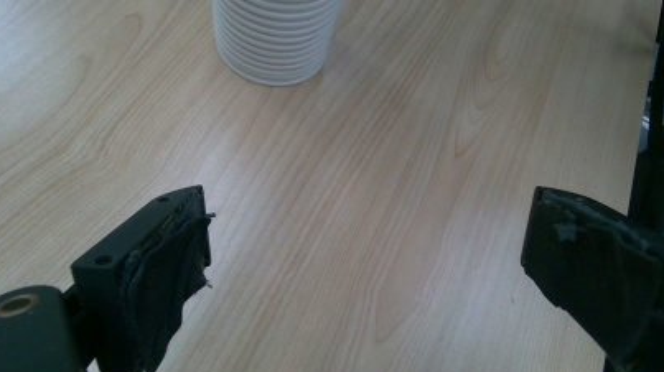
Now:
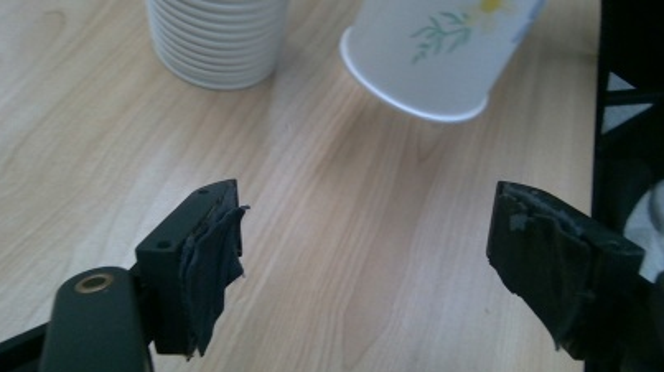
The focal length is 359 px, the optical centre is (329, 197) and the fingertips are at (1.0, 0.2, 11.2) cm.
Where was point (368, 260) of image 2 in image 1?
[402, 247]
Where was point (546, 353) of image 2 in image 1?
[568, 344]
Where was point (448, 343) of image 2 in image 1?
[473, 326]
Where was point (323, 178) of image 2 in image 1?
[364, 169]
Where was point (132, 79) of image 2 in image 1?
[198, 75]
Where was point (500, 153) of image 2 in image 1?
[537, 150]
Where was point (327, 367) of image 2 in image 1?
[361, 339]
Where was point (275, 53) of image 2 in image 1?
[326, 51]
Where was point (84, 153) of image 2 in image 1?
[159, 142]
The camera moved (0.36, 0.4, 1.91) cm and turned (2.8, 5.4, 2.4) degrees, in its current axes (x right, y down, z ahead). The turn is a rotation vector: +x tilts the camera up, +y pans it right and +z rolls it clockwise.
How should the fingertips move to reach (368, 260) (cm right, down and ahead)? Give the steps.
In image 1: (402, 247)
Lens distortion: small
Corrected for the turn = (402, 247) rotated by (-2.8, -5.4, -2.4) degrees = (370, 262)
Disparity in x = 370 - 368 = 2 px, too small to triangulate
Estimated depth ≈ 18.7 cm
Right of the camera = (x - centre x) · depth / focal length = (368 - 329) · 18.7 / 359 = 2.0 cm
Down from the camera = (y - centre y) · depth / focal length = (260 - 197) · 18.7 / 359 = 3.3 cm
Offset = (right, down, depth) - fingertips = (2.0, 3.3, 18.7) - (1.0, 0.2, 11.2) = (1.0, 3.1, 7.5) cm
Would the fingertips close on that exact spot? no
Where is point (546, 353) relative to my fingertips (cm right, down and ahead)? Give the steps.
In image 1: (568, 344)
Lens distortion: small
Corrected for the turn = (568, 344) rotated by (-2.8, -5.4, -2.4) degrees = (532, 347)
Disparity in x = 532 - 546 = -14 px
Pixels from centre = 532 - 329 = 203 px
Depth = (focal length · move right - pixels from centre · move ahead) / disparity = (359 · 0.36 - 203 · 1.91) / (-14) = (129.24 - 387.73) / (-14) = -258.49 / (-14) = 18.5 cm
Right of the camera = (x - centre x) · depth / focal length = (546 - 329) · 18.5 / 359 = 11.2 cm
Down from the camera = (y - centre y) · depth / focal length = (353 - 197) · 18.5 / 359 = 8.0 cm
Offset = (right, down, depth) - fingertips = (11.2, 8.0, 18.5) - (1.0, 0.2, 11.2) = (10.2, 7.8, 7.3) cm
Would the fingertips close on that exact spot? no
